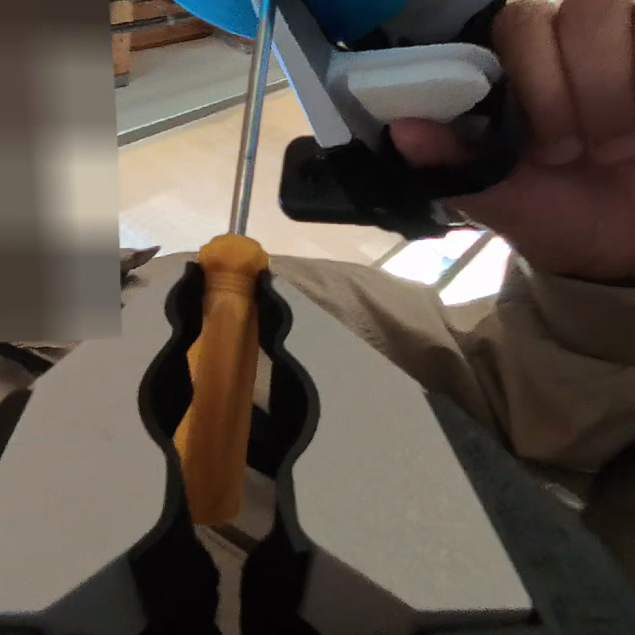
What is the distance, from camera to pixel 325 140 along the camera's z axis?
0.204 meters

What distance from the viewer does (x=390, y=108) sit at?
7.66 inches

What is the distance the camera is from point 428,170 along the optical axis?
0.205m

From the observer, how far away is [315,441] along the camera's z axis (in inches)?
3.35

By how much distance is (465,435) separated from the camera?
3.53 inches

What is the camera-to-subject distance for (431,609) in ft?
0.212

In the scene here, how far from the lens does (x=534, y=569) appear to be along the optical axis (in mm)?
71

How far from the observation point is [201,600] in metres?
0.202

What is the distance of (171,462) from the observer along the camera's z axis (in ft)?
0.258
